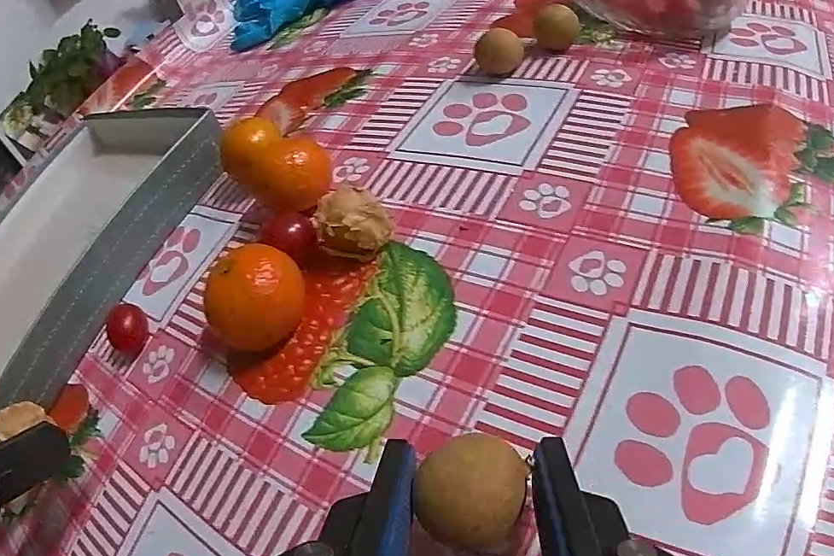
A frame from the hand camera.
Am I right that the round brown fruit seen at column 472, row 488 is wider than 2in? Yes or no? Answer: no
